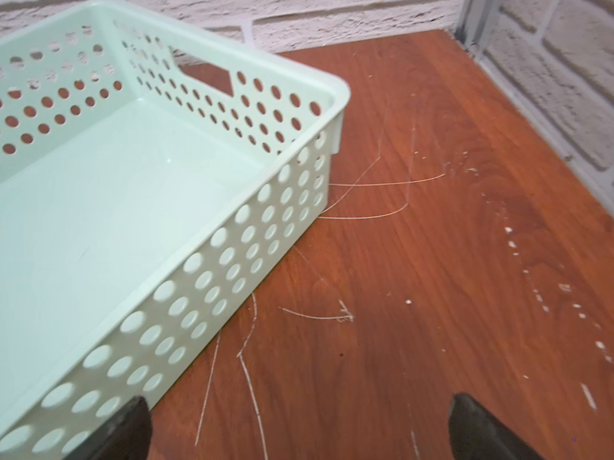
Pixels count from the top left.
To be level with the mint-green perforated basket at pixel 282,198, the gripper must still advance 9 cm.
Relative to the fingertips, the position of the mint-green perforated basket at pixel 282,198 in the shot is higher.
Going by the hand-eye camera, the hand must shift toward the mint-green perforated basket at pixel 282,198 up.
